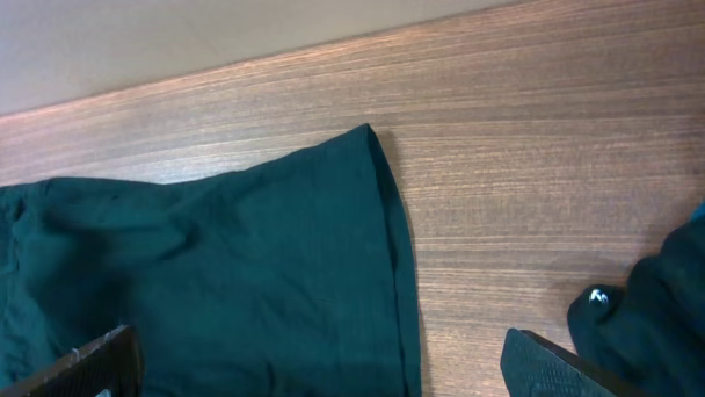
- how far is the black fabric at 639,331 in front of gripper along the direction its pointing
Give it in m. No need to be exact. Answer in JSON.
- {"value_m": 0.11}
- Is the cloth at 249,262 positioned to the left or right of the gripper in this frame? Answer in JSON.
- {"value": "left"}
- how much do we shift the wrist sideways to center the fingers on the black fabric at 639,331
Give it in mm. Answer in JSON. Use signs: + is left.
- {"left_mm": -189}
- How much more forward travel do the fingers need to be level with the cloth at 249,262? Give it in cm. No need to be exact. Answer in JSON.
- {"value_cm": 23}
